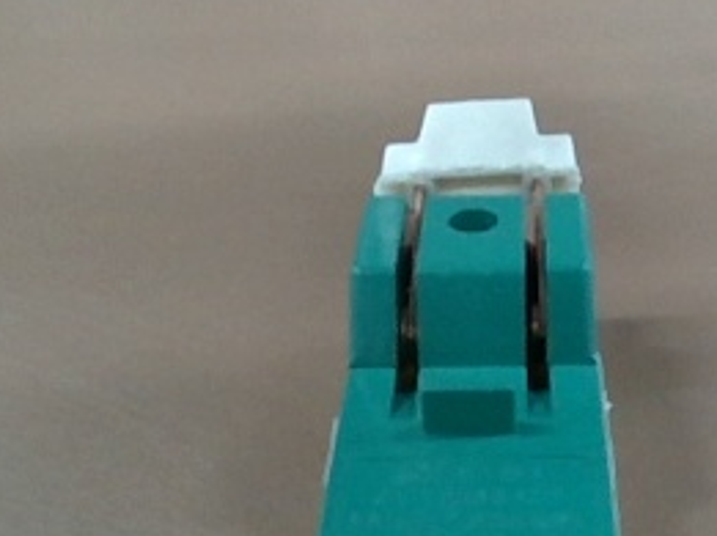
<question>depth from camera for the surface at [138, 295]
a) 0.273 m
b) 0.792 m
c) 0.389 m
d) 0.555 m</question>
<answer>a</answer>
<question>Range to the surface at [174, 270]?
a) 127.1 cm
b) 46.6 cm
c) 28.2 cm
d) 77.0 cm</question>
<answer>c</answer>
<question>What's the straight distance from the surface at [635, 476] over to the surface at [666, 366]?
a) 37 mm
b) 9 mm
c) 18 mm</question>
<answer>a</answer>
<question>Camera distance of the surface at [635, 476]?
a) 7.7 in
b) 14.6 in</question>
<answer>a</answer>
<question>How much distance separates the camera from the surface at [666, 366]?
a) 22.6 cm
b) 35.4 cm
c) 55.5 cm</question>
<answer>a</answer>
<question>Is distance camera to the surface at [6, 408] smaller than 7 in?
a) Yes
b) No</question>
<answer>b</answer>
